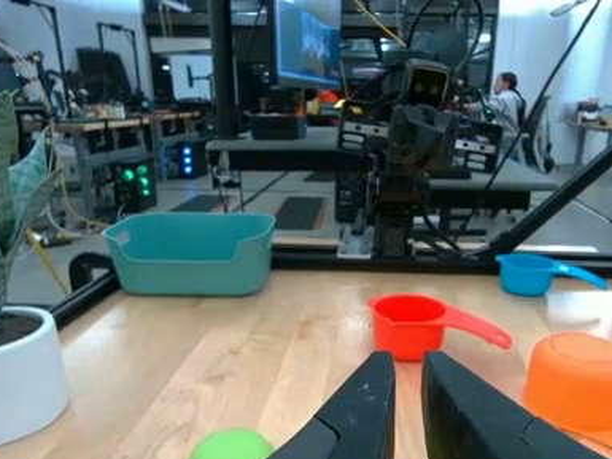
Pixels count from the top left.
(1) Which direction, right or left, should a viewer glance to move from the red cup near (409, 339) over to the orange cup near (577, 389) in this picture?
1. right
2. left
Solution: 1
(2) Suppose the robot wants the orange cup near (577, 389) dead centre in its view. Should it rotate the camera right or left?
1. right
2. left
Solution: 1
